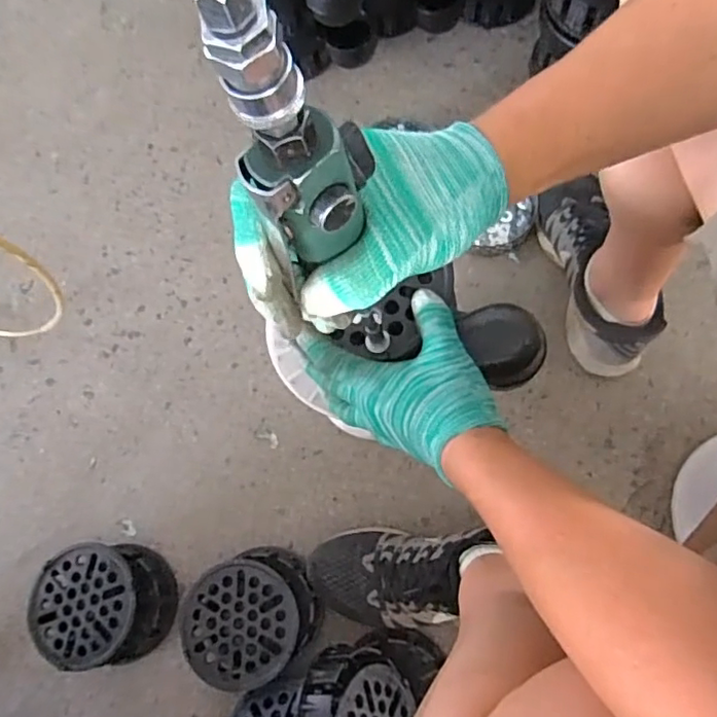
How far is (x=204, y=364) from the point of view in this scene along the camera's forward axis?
2.601ft

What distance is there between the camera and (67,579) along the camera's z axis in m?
0.684

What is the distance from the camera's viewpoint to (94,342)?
0.808 m

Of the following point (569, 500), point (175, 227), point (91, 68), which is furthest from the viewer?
point (91, 68)

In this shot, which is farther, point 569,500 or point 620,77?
point 569,500

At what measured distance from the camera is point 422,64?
88.8 cm

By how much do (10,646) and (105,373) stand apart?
345 mm

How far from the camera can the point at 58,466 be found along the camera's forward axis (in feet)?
2.512

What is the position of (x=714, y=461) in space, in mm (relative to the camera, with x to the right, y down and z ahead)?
(418, 121, 684)

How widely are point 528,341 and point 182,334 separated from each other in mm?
494

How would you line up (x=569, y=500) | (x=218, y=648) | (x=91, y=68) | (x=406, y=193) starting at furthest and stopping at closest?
(x=91, y=68) > (x=218, y=648) > (x=569, y=500) > (x=406, y=193)

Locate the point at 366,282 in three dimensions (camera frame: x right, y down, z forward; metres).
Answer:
(0.004, -0.034, 0.262)

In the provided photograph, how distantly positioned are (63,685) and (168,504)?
230mm

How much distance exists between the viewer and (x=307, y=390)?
1.787ft

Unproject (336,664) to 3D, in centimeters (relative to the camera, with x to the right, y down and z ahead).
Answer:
(-2.2, 30.6, 58.8)

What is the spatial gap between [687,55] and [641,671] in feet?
0.879

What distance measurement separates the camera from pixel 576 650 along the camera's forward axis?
26.3cm

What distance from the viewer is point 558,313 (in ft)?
2.499

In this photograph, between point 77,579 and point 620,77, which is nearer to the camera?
point 620,77

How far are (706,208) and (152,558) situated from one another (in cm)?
67.9

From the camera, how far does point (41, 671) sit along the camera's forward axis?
0.696 m

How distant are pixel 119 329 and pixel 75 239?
163 mm
